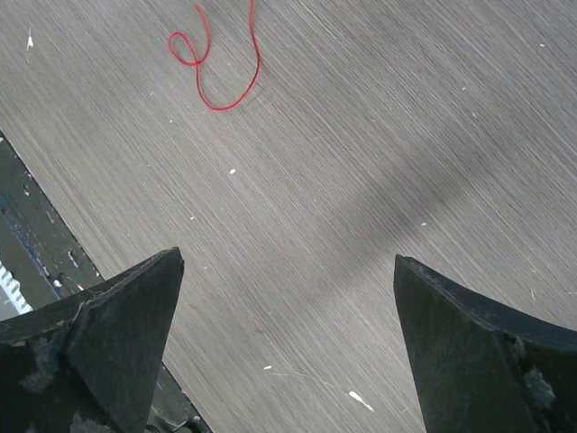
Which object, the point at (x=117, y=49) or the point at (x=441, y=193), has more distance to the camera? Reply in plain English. It's the point at (x=117, y=49).
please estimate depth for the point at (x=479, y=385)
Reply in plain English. The point at (x=479, y=385) sits about 3.2 inches away.
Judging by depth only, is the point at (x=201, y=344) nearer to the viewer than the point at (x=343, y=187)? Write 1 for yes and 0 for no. 0
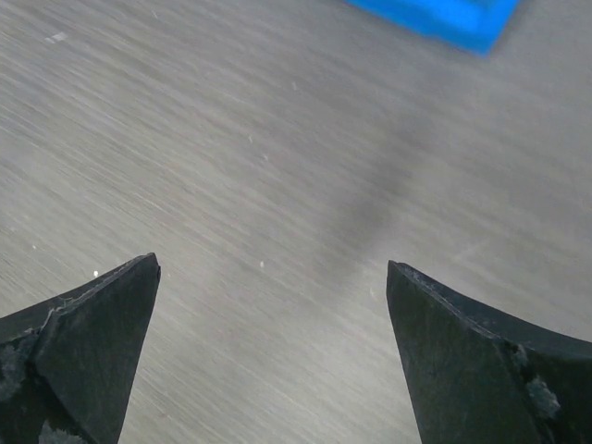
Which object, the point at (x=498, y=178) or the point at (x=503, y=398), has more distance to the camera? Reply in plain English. It's the point at (x=498, y=178).
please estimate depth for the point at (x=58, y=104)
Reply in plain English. The point at (x=58, y=104) sits about 15.4 inches away.
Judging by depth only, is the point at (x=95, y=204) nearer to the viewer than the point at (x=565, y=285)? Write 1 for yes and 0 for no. 0
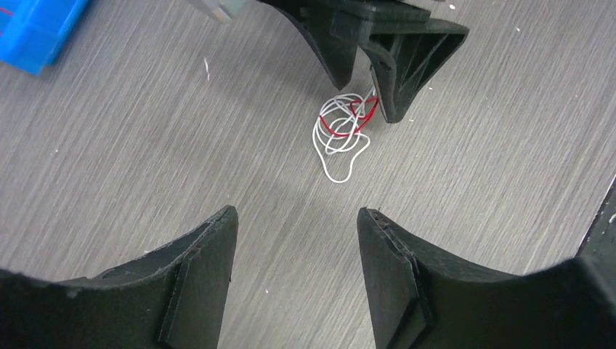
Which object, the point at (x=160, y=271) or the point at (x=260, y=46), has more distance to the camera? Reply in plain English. It's the point at (x=260, y=46).
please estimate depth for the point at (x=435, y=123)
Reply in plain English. The point at (x=435, y=123) sits about 11.2 inches away.
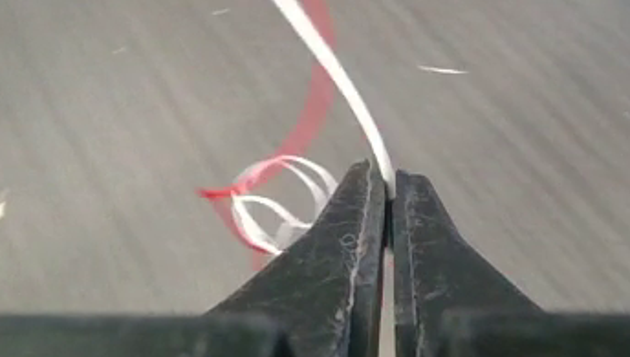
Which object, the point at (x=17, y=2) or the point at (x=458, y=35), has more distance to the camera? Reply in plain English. It's the point at (x=17, y=2).
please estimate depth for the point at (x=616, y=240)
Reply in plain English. The point at (x=616, y=240) sits about 15.9 inches away.
